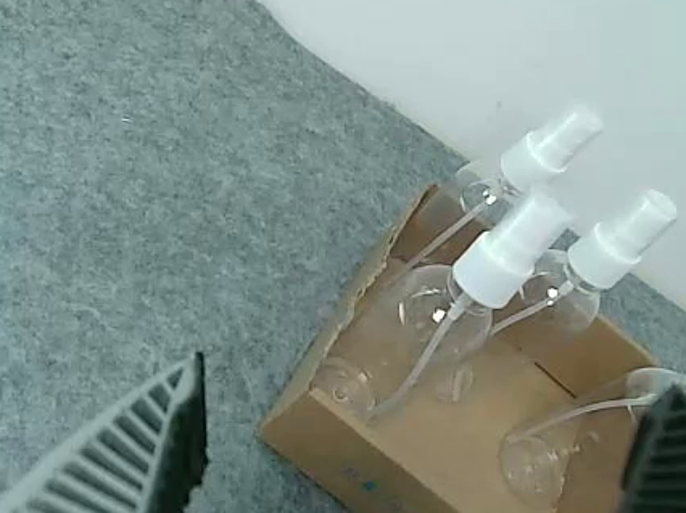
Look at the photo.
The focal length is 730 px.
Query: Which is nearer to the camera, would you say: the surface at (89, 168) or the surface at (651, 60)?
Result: surface at (89, 168)
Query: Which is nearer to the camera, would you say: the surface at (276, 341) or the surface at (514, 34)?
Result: surface at (276, 341)
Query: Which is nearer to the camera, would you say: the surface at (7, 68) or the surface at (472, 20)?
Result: surface at (7, 68)
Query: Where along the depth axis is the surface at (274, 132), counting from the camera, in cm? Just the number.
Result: 44.0
